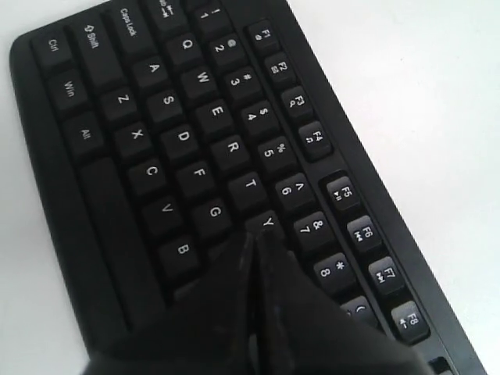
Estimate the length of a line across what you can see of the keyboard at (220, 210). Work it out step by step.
True size ~ 14.5 cm
Edges: (60, 261), (371, 164)
Apparent size = sqrt((371 - 60)**2 + (261 - 164)**2) = 326 px
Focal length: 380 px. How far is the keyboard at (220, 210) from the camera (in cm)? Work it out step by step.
Depth = focal length * true size / apparent size = 380 * 14.5 / 326 = 16.9 cm
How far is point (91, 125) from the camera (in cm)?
17.9
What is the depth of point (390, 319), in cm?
15.7
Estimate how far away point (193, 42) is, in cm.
18.8
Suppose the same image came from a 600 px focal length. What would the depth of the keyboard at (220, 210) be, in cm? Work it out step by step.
Depth = focal length * true size / apparent size = 600 * 14.5 / 326 = 26.7 cm
